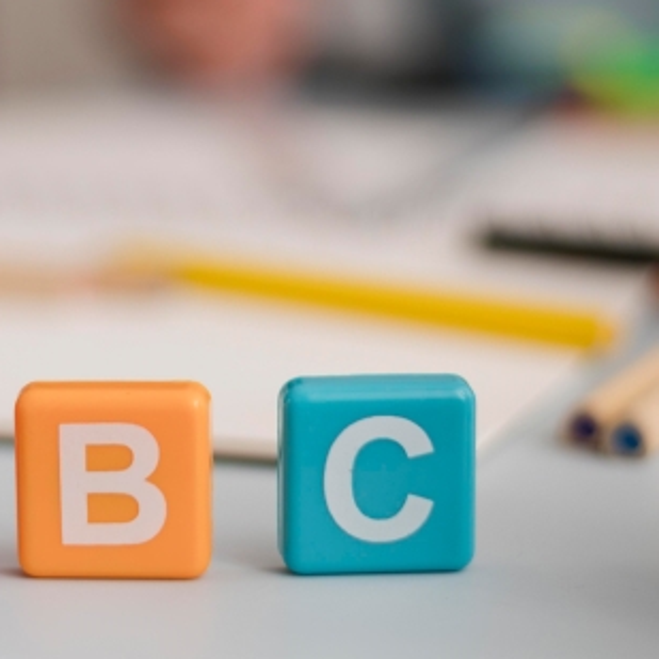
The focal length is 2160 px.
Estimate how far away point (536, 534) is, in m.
0.399
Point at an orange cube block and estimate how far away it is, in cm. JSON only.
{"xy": [114, 478], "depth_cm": 37.4}
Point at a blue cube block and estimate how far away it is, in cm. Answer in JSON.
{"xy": [376, 474], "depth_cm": 37.4}
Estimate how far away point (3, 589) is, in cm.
36.8
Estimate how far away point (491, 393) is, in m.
0.470
